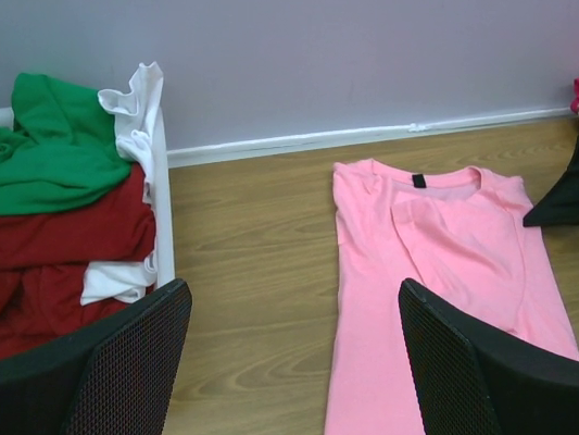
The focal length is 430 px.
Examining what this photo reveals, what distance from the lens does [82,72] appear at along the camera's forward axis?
509mm

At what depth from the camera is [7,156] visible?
47.9cm

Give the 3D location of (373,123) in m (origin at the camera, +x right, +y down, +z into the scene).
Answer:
(0.128, -0.142, 0.648)

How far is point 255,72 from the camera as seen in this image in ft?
1.79

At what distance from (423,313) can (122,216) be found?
0.36m

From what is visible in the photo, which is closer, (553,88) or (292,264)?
(292,264)

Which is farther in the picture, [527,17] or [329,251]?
[527,17]

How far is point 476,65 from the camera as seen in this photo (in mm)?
595

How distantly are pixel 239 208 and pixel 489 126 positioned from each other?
413 mm

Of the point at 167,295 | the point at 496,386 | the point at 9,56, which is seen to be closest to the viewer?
the point at 496,386

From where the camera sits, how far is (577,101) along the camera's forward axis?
637 millimetres

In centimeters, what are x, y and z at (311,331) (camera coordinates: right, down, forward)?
(2.3, 12.0, 44.3)

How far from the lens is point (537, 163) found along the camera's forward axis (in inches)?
23.74

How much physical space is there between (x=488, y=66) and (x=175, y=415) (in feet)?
1.96

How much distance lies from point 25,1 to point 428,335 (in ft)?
1.67

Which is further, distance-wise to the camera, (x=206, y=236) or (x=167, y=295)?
(x=206, y=236)

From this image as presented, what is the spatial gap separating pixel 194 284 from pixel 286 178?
19.3 cm

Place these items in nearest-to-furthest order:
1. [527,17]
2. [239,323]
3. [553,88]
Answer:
1. [239,323]
2. [527,17]
3. [553,88]

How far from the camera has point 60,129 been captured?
488 millimetres

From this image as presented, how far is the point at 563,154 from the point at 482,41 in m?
0.21

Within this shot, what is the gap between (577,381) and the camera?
5.8 cm

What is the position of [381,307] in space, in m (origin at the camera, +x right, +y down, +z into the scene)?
(0.101, 0.098, 0.458)

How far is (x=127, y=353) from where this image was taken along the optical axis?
0.330 ft
